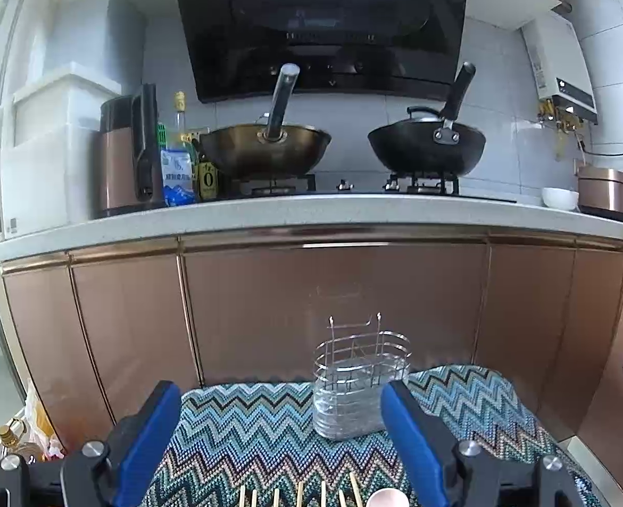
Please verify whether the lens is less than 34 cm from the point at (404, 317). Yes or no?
No.

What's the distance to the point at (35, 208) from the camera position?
Around 47.8 cm.

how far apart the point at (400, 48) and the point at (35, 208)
Around 110.2 cm.

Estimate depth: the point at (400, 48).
Around 85.3 cm.

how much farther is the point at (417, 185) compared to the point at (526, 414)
Around 44.4 cm.

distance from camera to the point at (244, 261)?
Around 52.4 cm.

